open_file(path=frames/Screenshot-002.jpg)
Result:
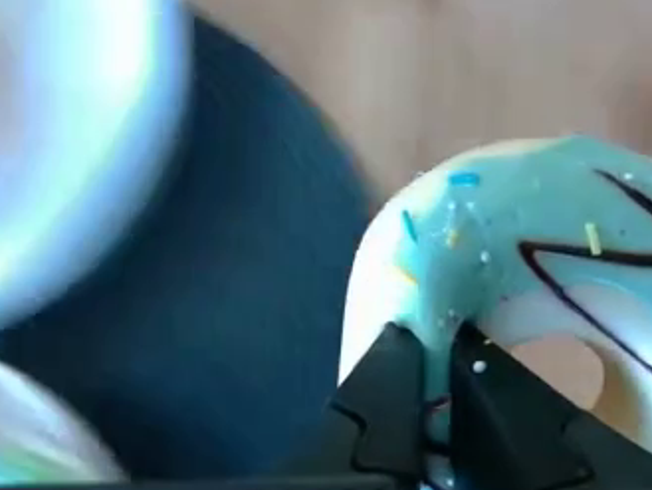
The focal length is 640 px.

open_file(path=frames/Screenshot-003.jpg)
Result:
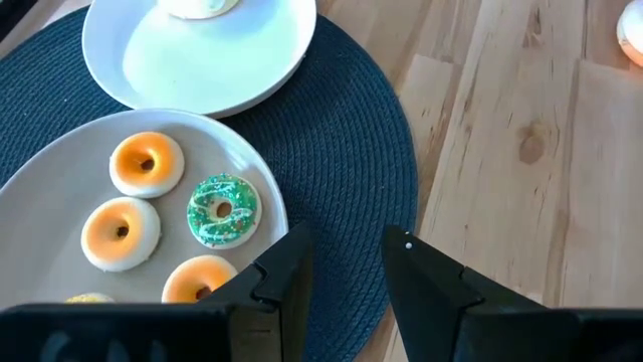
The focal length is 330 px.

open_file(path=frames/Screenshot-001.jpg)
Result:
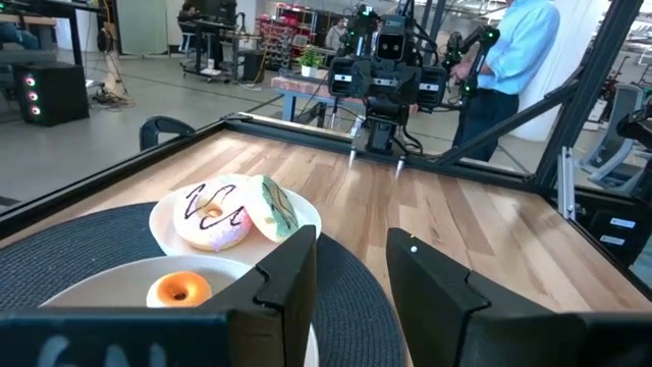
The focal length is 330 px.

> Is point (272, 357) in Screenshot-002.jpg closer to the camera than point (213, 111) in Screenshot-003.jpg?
yes
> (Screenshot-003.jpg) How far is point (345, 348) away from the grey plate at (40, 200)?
231 mm
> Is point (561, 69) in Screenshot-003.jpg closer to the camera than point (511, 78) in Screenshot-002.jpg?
no
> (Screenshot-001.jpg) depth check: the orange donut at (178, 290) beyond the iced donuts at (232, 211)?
no
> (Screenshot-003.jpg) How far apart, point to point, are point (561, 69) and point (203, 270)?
326 mm
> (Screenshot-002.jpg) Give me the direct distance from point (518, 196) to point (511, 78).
115 mm
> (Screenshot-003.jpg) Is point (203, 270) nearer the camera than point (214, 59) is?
yes
